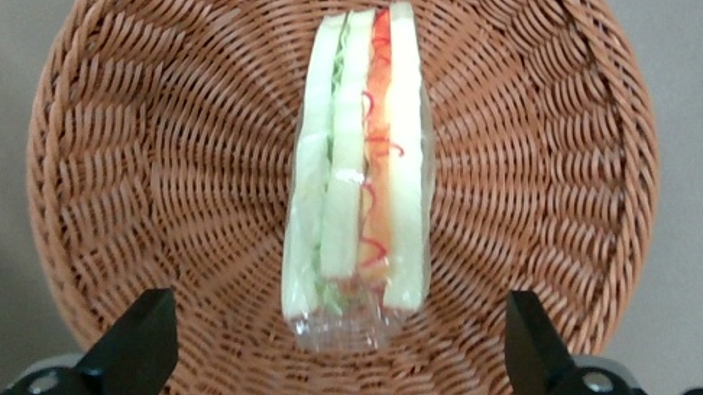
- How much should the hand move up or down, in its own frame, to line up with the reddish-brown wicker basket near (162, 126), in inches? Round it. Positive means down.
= -1
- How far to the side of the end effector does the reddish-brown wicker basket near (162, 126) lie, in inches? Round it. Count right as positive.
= -4
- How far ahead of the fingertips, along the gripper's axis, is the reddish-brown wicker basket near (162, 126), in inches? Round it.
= 6
